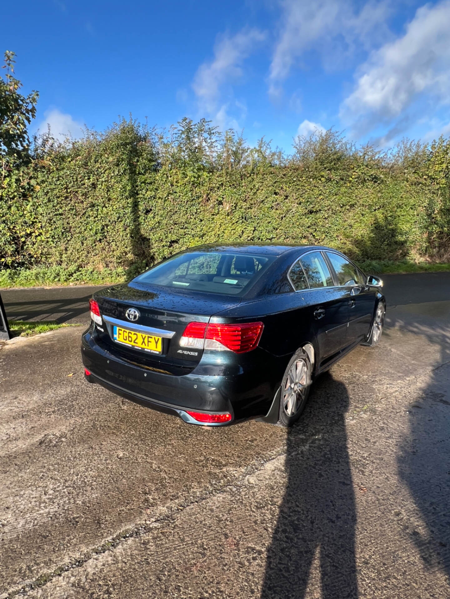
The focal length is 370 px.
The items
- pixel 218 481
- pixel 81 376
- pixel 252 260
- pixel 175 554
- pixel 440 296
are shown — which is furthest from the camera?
pixel 440 296

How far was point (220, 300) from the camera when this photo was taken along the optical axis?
9.03 ft

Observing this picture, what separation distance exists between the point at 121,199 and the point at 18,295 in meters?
3.44

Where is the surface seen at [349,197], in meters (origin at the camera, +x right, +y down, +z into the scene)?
(4.01, -3.29, 11.78)

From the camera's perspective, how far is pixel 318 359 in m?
3.49

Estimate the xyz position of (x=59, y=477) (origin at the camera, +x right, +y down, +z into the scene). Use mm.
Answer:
(-1128, 1220, 2498)

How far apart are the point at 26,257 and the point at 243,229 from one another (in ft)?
19.3

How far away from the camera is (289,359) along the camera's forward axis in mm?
2957

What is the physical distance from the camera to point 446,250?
44.5ft

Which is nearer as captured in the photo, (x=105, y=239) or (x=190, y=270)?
(x=190, y=270)

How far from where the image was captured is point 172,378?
259 centimetres

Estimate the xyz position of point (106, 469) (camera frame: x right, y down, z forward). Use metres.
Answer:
(-0.83, 1.20, 2.58)

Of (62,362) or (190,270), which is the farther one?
(62,362)

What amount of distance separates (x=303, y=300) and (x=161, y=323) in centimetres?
134

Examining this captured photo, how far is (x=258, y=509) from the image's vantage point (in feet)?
7.40

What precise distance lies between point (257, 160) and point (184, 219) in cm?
286

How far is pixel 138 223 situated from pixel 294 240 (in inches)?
194

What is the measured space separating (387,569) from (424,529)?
0.42 metres

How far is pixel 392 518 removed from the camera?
2.21 meters

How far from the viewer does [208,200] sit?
34.1 feet

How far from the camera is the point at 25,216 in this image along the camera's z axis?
9016 mm

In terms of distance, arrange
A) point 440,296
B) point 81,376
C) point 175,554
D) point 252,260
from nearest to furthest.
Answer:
point 175,554 → point 252,260 → point 81,376 → point 440,296
